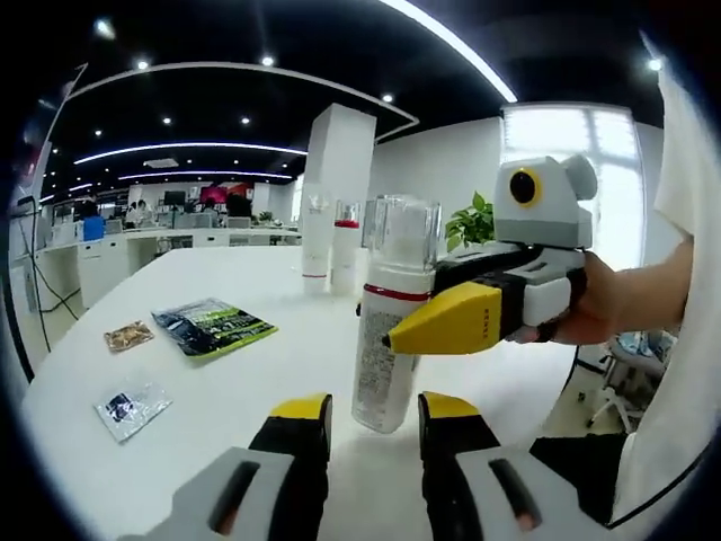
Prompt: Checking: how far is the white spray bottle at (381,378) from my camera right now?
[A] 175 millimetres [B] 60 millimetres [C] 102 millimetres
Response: [C]

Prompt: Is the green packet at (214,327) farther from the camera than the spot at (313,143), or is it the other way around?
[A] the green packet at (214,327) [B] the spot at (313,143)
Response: [B]

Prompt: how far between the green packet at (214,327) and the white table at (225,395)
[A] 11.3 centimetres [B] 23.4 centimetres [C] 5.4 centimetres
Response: [A]

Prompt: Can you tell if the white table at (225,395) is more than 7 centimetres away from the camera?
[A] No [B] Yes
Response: [B]

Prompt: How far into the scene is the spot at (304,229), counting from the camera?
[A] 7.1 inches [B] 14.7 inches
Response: [B]

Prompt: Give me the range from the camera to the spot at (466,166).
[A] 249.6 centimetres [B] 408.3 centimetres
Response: [A]

